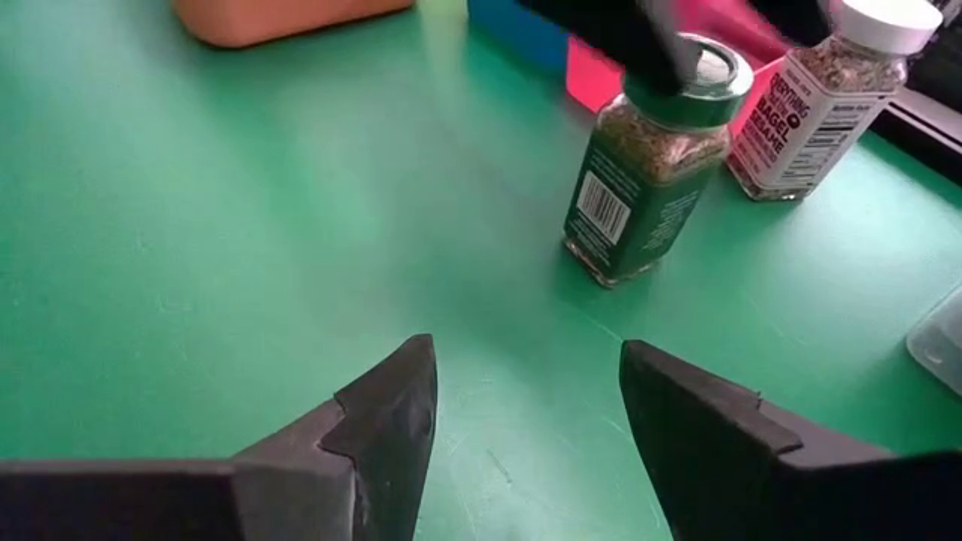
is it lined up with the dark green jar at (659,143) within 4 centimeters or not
no
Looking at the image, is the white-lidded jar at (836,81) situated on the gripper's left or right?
right
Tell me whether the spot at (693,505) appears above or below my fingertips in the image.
below
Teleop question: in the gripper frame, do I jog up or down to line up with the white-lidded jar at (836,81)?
up
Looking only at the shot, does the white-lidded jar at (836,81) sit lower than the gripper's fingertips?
no
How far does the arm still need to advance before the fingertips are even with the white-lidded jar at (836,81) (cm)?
16
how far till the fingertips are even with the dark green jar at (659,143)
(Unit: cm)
9
